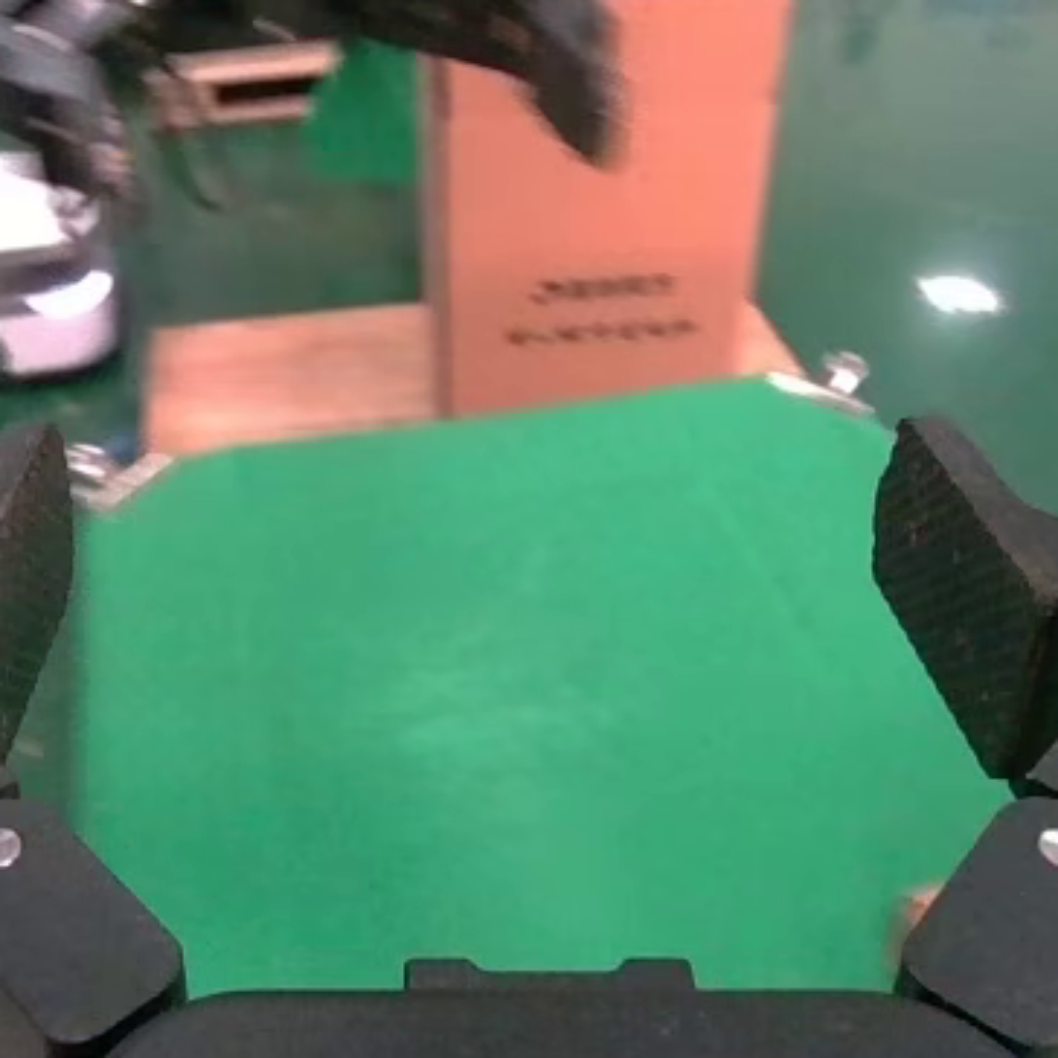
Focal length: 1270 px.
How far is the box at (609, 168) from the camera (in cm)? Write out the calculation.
Real span ~ 41.8 cm
Opposite edges: (425, 168), (768, 168)
Apparent span = 768 - 425 = 343 px
Depth = focal length * real span / apparent span = 1270 * 41.8 / 343 = 154.8 cm
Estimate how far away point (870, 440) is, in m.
0.947
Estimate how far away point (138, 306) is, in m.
2.571
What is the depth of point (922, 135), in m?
2.952
